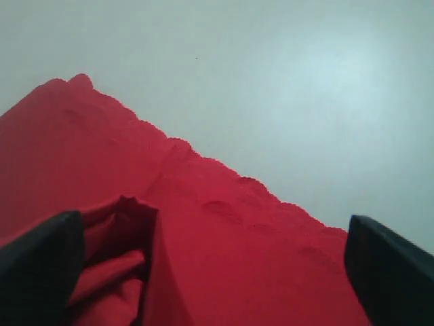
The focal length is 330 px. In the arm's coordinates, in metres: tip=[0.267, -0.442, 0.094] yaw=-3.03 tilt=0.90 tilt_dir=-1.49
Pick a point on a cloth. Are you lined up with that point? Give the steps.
Cloth: at (224, 232)
Where the gripper would land if lowered straight down: (210, 287)
Offset right in the picture ≈ 0.009 m
Offset up in the picture ≈ 0.036 m
Picture right, in the arm's axes = (cos(yaw), sin(yaw)) = (cos(-3.03), sin(-3.03)) = (-0.994, -0.111)
Picture up, in the arm's axes = (-sin(yaw), cos(yaw)) = (0.111, -0.994)
Move = offset right × picture right + offset up × picture up = 0.009 × (-0.994, -0.111) + 0.036 × (0.111, -0.994) = (-0.005, -0.037) m
New position = tip + move = (0.267, -0.442) + (-0.005, -0.037) = (0.262, -0.479) m
Distance to move = √((-0.005)² + (-0.037)²) = 0.037 m
Lined up (within 0.02 m)? 0.037 ≥ 0.02, so no
